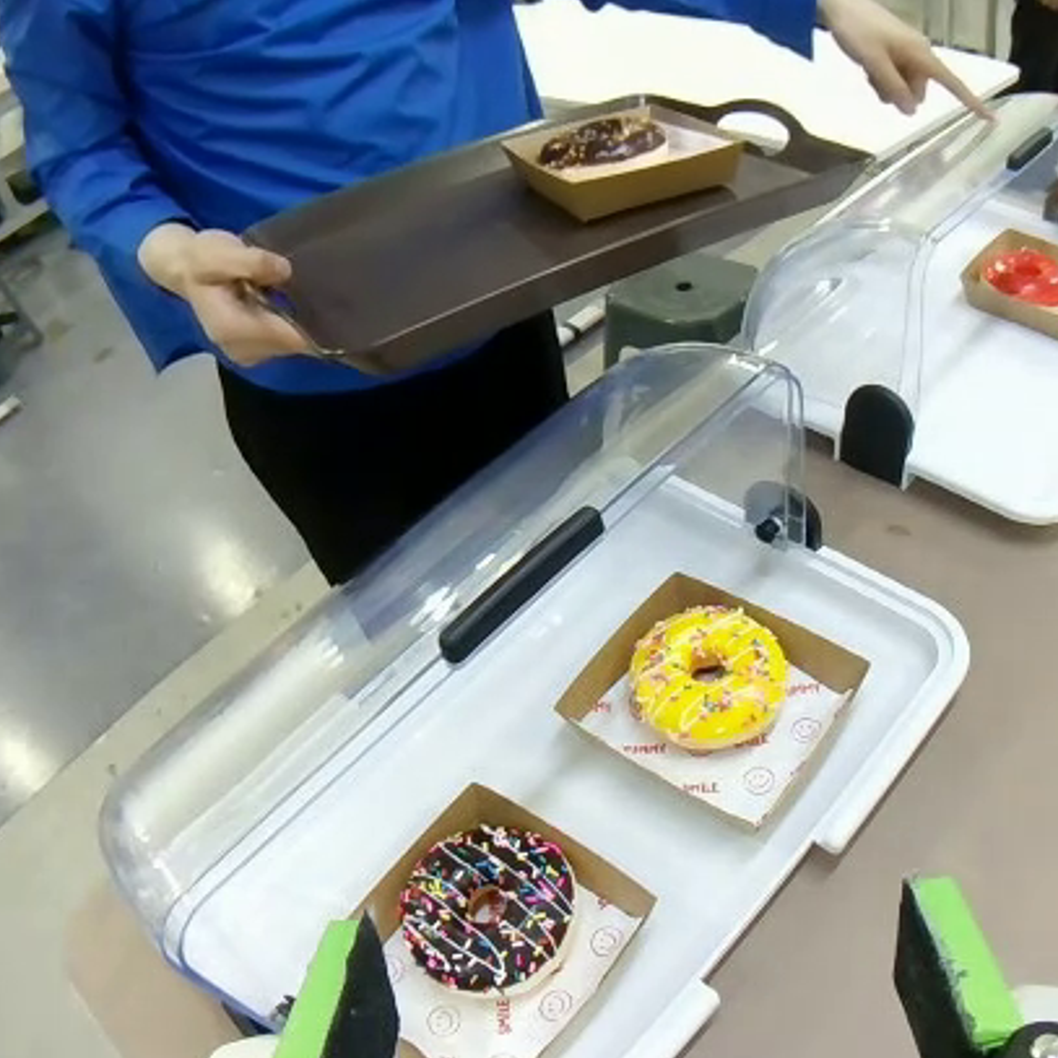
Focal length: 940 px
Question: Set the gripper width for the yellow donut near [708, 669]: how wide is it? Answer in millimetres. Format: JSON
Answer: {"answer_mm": 91}

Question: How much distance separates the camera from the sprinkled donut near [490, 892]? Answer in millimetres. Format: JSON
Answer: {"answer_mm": 467}

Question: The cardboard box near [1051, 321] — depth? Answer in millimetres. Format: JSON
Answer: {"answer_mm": 751}

